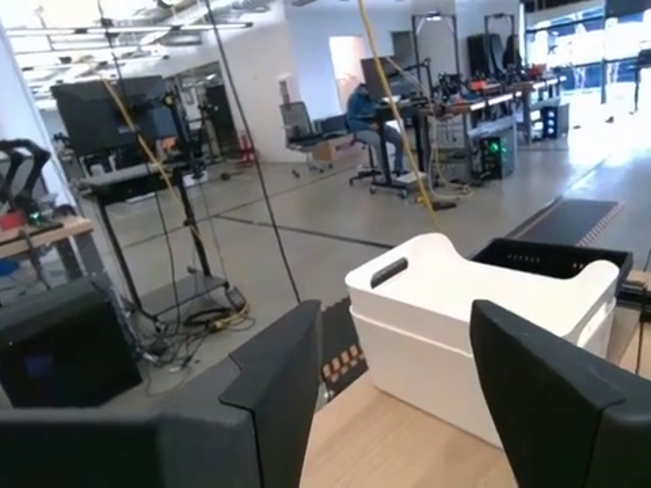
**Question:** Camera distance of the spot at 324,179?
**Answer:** It's about 19.7 feet away.

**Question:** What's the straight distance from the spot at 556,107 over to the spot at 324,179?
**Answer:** Approximately 10.1 feet.

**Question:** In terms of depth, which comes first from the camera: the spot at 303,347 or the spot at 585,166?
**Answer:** I'd say the spot at 303,347.

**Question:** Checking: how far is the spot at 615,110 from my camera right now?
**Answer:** Roughly 16.0 feet from the viewpoint.

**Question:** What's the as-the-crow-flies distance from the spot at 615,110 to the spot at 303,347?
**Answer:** Around 20.0 feet.

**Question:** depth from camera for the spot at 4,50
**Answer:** 12.3 feet.

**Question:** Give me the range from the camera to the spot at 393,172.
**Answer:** Somewhere near 16.6 feet.

